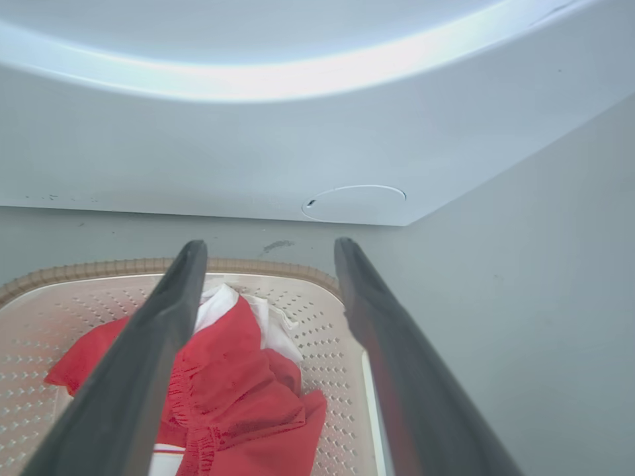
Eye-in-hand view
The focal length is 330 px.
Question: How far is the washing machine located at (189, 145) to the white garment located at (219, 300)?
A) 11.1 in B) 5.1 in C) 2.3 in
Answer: B) 5.1 in

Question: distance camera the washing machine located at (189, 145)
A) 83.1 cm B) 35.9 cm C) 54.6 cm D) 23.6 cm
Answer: D) 23.6 cm

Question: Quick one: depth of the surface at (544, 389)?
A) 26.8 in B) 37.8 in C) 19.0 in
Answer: C) 19.0 in

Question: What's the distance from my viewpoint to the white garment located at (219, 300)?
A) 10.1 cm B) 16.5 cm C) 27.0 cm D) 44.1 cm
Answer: C) 27.0 cm

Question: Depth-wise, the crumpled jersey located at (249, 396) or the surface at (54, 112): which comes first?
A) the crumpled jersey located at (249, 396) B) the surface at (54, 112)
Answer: B) the surface at (54, 112)

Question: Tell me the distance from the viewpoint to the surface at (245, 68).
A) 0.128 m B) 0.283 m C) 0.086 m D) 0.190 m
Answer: D) 0.190 m

